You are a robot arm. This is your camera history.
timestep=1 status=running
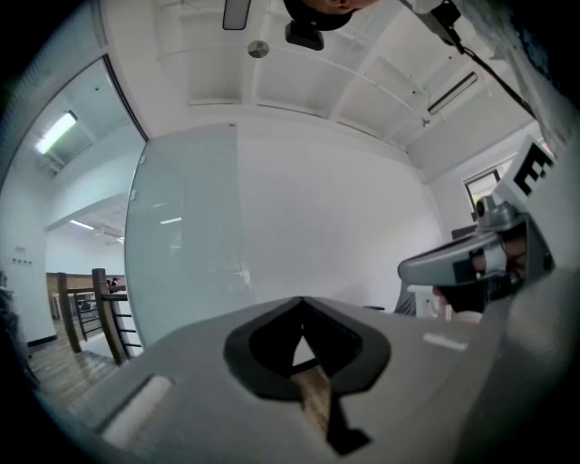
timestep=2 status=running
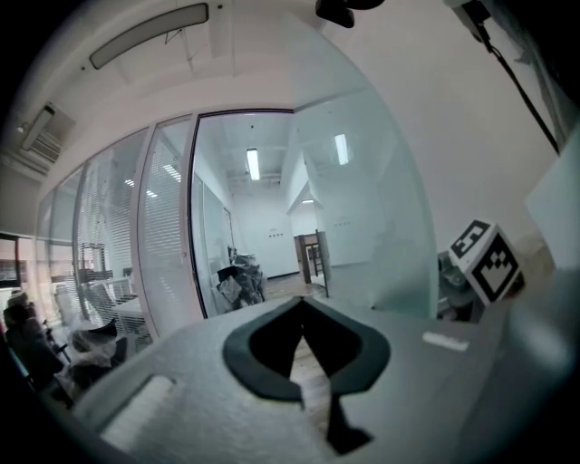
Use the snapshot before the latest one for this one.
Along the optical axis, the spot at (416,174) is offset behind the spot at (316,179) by 972 millimeters.
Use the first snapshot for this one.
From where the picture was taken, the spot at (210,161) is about 754 millimeters away.
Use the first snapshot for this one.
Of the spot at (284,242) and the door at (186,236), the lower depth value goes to the door at (186,236).
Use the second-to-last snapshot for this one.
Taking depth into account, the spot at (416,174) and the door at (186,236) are 3555 millimeters apart.
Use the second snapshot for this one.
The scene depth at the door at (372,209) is 395 millimeters.
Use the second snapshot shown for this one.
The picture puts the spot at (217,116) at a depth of 790 millimeters.
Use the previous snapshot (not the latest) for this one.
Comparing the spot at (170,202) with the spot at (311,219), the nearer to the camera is the spot at (170,202).
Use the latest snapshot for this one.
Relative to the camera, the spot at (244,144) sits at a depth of 2522 millimeters.
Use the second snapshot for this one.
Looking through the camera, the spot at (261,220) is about 3892 millimeters away.
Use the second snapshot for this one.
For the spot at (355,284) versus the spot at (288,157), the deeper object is the spot at (288,157).
